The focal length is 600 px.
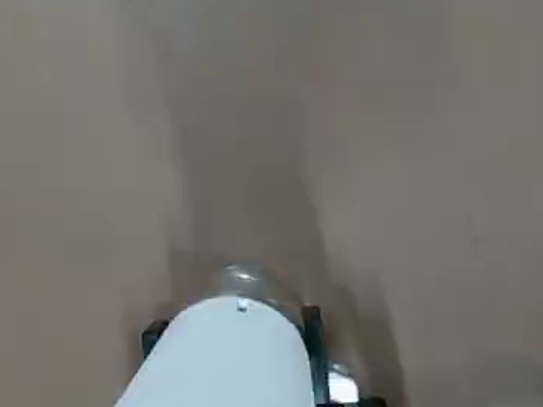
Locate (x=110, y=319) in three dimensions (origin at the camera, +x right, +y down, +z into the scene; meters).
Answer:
(-0.083, 0.060, 0.302)

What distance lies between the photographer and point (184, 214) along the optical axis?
0.29 m

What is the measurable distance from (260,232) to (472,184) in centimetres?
10.2

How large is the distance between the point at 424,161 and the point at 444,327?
0.08m

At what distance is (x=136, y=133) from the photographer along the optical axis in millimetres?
292

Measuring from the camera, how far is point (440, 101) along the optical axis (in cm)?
28.3

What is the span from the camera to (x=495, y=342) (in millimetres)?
293

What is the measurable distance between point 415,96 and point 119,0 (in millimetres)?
146

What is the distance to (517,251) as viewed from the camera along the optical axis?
288 millimetres

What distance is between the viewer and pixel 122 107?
29.1 cm

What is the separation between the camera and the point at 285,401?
138 mm

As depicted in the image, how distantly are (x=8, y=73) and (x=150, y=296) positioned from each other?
131 millimetres

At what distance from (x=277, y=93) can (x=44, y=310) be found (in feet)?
0.53

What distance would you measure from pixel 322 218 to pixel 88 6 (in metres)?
0.15

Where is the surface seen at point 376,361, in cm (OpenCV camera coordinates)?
(5.2, 7.9, 29.7)

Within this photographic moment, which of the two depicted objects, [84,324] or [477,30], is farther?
[84,324]

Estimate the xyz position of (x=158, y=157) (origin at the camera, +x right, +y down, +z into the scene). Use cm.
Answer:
(-5.6, -2.2, 29.2)

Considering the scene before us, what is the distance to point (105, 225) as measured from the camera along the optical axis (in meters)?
0.30

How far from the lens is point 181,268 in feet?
0.98
